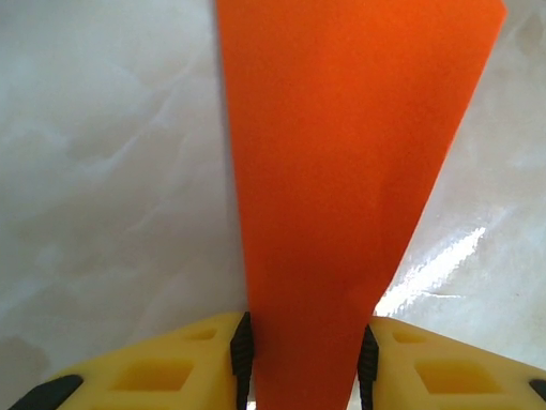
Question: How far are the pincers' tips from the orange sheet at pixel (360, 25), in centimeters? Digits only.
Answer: 7.1

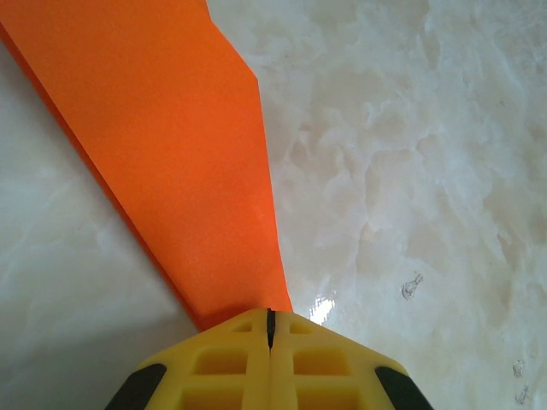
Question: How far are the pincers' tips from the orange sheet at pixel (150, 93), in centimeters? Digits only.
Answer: 7.5

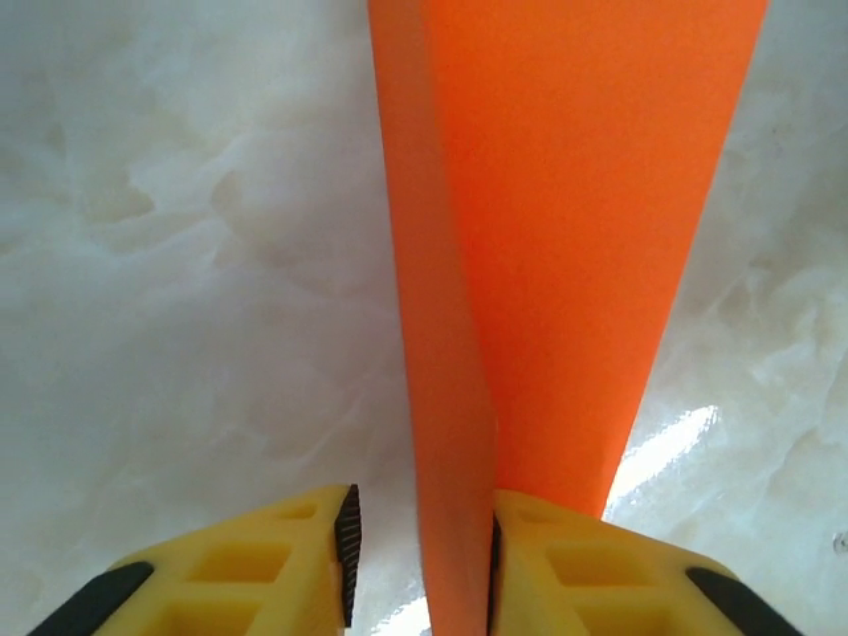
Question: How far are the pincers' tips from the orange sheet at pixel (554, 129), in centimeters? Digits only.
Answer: 8.3

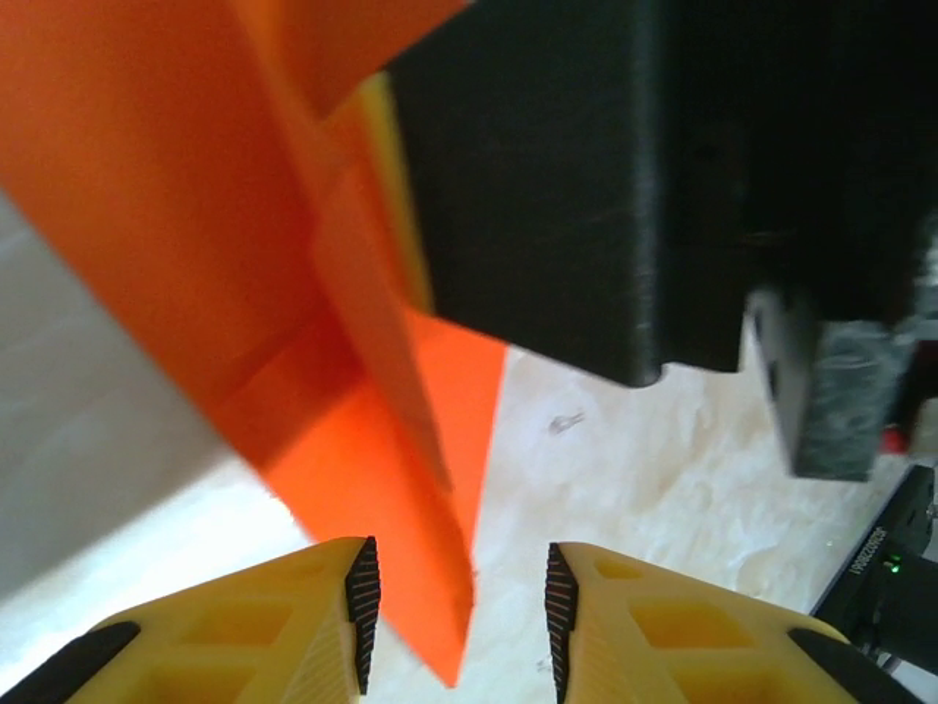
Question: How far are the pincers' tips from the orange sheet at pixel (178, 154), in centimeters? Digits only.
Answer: 8.5

